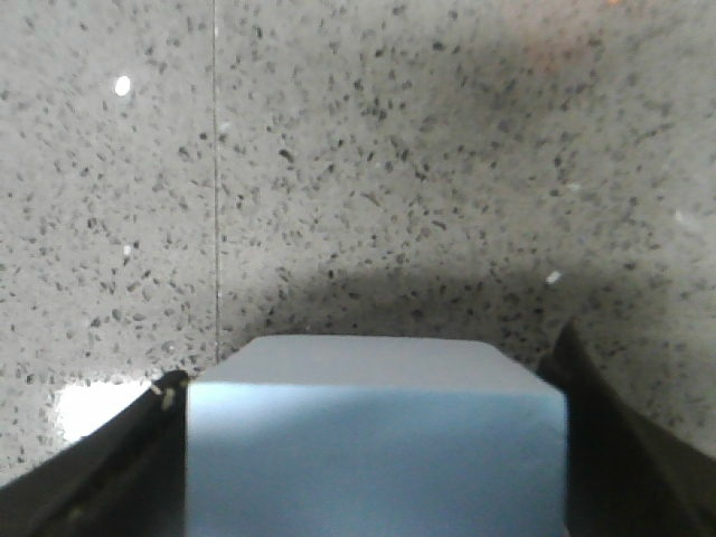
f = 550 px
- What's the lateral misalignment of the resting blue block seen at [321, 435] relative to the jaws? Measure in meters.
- left by 0.008 metres
